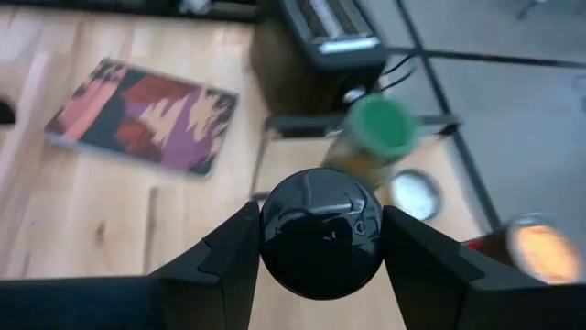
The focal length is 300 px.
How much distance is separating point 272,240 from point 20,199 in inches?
16.13

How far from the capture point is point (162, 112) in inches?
17.06

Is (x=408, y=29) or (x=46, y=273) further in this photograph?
(x=408, y=29)

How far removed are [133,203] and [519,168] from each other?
1.864m

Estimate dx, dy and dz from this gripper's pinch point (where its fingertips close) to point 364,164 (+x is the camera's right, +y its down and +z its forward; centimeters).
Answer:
(3.3, -2.1, 7.4)

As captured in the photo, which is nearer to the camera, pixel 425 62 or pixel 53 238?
pixel 53 238

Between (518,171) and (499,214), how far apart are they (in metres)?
0.335

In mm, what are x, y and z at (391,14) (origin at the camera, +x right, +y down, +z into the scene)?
(654, -1042, 1993)

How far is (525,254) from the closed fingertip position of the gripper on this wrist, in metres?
0.129

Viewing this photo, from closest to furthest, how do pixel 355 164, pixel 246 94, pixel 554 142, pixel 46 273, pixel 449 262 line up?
1. pixel 449 262
2. pixel 355 164
3. pixel 46 273
4. pixel 246 94
5. pixel 554 142

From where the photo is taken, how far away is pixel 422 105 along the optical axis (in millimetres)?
1662

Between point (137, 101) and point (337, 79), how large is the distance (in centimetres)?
29.4

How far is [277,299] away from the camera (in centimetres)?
35.6

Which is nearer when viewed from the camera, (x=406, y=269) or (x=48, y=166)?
(x=406, y=269)

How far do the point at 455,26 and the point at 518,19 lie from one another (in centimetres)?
66.2

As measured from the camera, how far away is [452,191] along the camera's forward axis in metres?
0.296

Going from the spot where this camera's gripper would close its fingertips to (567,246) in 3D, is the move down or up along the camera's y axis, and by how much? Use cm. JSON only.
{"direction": "down", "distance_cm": 2.6}

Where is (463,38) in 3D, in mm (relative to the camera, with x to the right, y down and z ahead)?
(1171, -895, 2037)

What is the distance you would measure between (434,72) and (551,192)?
907mm

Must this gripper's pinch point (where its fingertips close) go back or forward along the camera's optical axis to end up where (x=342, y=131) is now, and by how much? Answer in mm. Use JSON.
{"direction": "forward", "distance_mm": 78}

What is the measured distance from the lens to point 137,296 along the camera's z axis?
35 millimetres

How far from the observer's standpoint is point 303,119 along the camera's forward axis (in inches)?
10.33

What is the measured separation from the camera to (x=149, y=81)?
45.4 centimetres

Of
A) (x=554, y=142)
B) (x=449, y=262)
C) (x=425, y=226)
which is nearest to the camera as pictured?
(x=449, y=262)

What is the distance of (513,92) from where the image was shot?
1.877 m

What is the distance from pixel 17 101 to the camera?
40.5cm

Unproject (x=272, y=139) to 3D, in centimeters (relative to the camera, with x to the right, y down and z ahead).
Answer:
(-2.1, -2.7, 28.3)
